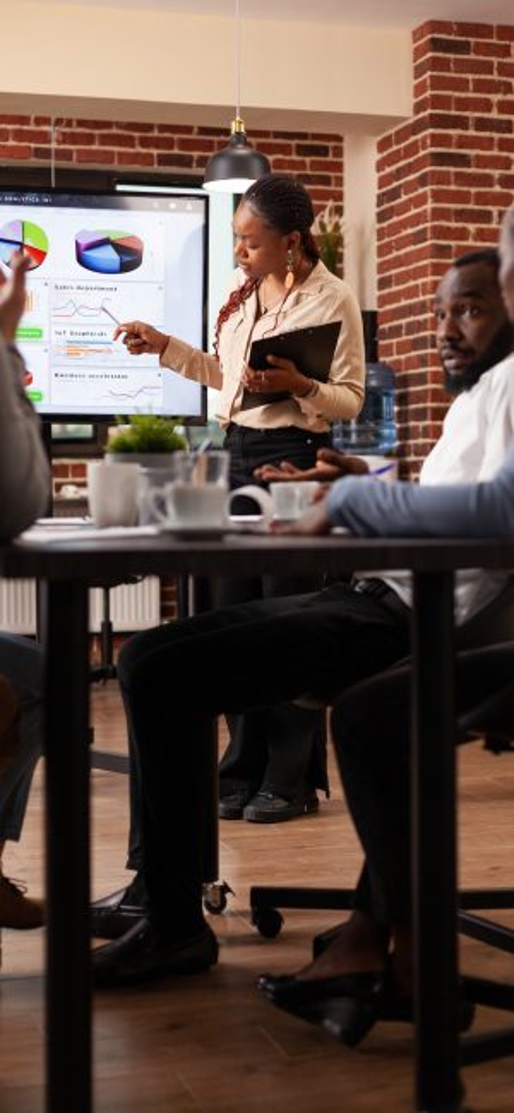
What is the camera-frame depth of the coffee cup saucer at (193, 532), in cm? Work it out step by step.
Opposite edges: (159, 532), (227, 531)
True span parallel to the image plane ≈ 7.4 cm
Apparent span = √((227 - 159)² + (532 - 531)²) = 68 px
Focal length ≈ 1520 px
Depth = focal length · true span / apparent span = 1520 · 7.4 / 68 = 165.4 cm
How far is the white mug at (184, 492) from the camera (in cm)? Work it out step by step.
Opposite edges: (146, 496), (229, 496)
True span parallel to the image plane ≈ 9.3 cm
Apparent span = 229 - 146 = 83 px
Depth = focal length · true span / apparent span = 1520 · 9.3 / 83 = 170.3 cm
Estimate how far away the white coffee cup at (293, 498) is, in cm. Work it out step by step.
Opposite edges: (268, 489), (318, 489)
True span parallel to the image plane ≈ 6.4 cm
Apparent span = 318 - 268 = 50 px
Depth = focal length · true span / apparent span = 1520 · 6.4 / 50 = 194.6 cm
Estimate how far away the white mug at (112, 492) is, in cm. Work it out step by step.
Opposite edges: (109, 457), (109, 527)
True span parallel to the image plane ≈ 9.1 cm
Apparent span = 527 - 457 = 70 px
Depth = focal length · true span / apparent span = 1520 · 9.1 / 70 = 197.6 cm
